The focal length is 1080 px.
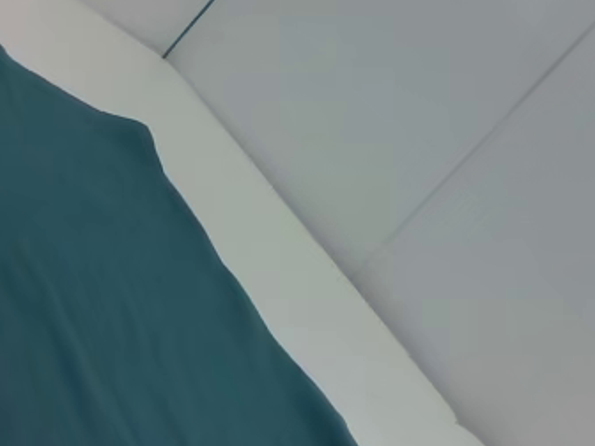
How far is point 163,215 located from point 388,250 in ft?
1.21

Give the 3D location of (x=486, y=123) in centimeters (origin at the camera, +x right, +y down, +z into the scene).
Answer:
(18.4, -9.8, 106.2)

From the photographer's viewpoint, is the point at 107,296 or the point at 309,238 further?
the point at 309,238

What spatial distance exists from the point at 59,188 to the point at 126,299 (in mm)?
103

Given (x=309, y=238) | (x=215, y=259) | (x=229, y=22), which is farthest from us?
(x=229, y=22)

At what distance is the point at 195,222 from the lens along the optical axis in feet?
2.63

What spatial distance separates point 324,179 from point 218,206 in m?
0.25

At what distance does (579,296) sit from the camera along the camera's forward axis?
0.97 m

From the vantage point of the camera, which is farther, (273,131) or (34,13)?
(273,131)

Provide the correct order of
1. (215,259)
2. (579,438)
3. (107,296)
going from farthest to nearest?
(579,438) → (215,259) → (107,296)

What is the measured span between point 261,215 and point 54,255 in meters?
0.46

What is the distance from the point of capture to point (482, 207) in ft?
3.42

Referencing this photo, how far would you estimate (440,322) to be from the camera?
103.6 cm

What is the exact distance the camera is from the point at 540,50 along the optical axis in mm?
1045

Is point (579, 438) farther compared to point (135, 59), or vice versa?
point (135, 59)

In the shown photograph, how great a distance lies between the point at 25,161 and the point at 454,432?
1.487 feet

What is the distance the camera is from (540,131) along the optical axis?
40.50 inches

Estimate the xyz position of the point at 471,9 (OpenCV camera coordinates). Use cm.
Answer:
(17.5, -21.5, 109.5)

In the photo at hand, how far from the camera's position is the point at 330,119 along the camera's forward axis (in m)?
1.16

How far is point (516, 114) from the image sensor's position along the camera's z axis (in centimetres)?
104.6

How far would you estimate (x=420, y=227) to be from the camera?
1.07m

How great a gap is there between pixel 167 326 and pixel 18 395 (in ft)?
0.59

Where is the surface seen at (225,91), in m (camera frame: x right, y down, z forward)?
(-0.083, -0.153, 1.244)
